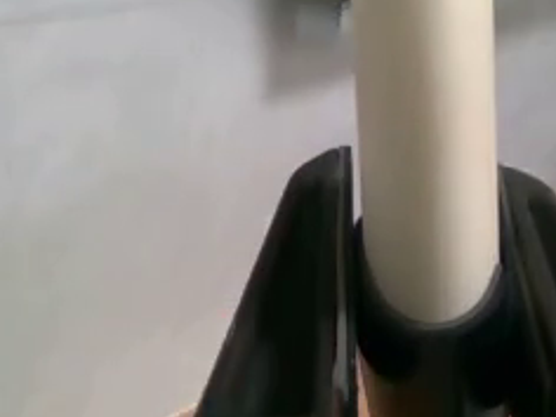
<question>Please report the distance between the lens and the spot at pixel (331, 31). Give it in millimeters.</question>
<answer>762 millimeters</answer>
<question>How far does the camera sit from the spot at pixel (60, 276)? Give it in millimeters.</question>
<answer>651 millimeters</answer>
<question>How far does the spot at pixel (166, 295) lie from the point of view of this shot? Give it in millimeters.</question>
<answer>735 millimeters</answer>
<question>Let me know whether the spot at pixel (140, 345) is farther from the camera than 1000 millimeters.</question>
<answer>No</answer>
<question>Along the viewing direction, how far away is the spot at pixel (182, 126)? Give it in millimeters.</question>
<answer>686 millimeters</answer>
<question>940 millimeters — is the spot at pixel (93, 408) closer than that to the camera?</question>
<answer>Yes</answer>
